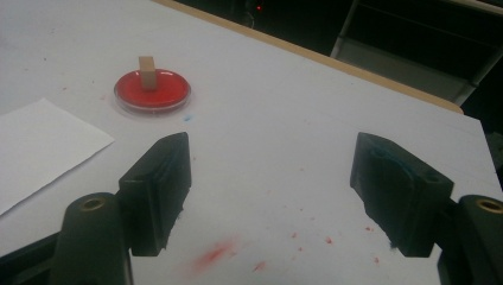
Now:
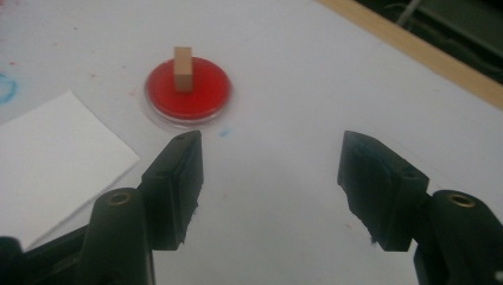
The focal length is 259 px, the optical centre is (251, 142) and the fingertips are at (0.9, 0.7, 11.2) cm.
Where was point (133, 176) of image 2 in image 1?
[110, 152]
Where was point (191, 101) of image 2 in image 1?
[156, 96]
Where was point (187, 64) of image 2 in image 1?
[151, 68]
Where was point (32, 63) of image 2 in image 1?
[4, 83]
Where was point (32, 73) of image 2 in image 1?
[4, 89]
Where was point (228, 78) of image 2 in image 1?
[185, 81]
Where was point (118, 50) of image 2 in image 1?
[86, 71]
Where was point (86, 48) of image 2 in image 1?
[56, 71]
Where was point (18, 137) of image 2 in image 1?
out of view
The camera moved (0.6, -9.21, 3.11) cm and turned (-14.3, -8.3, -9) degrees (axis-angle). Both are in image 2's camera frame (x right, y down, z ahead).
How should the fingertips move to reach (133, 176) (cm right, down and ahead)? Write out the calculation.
In image 1: (110, 152)
Lens distortion: small
With the camera's turn undone = (110, 152) rotated by (14.3, 8.3, 9) degrees = (157, 69)
Disparity in y = 69 − 176 = -107 px
Pixels from centre = 69 − 142 = -73 px
Depth = (focal length × move down − pixels from centre × move ahead) / disparity = (259 × (-9.21) − (-73) × 3.11) / (-107) = (-2385.39 − (-227.03)) / (-107) = -2158.36 / (-107) = 20.2 cm
Right of the camera = (x − centre x) × depth / focal length = (133 − 251) × 20.2 / 259 = -9.2 cm
Down from the camera = (y − centre y) × depth / focal length = (176 − 142) × 20.2 / 259 = 2.7 cm
From the fingertips = (right, down, depth) − fingertips = (-9.2, 2.7, 20.2) − (0.9, 0.7, 11.2) = (-10.1, 2.0, 9.0) cm
Between the fingers? no
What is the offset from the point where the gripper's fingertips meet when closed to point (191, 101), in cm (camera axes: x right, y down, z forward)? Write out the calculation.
In image 1: (156, 96)
Lens distortion: small
With the camera's turn undone = (156, 96) rotated by (14.3, 8.3, 9) degrees = (204, 16)
Disparity in y = 16 − 101 = -85 px
Pixels from centre = 16 − 142 = -126 px
Depth = (focal length × move down − pixels from centre × move ahead) / disparity = (259 × (-9.21) − (-126) × 3.11) / (-85) = (-2385.39 − (-391.86)) / (-85) = -1993.53 / (-85) = 23.5 cm
Right of the camera = (x − centre x) × depth / focal length = (191 − 251) × 23.5 / 259 = -5.4 cm
Down from the camera = (y − centre y) × depth / focal length = (101 − 142) × 23.5 / 259 = -3.7 cm
From the fingertips = (right, down, depth) − fingertips = (-5.4, -3.7, 23.5) − (0.9, 0.7, 11.2) = (-6.3, -4.4, 12.3) cm
Between the fingers? no
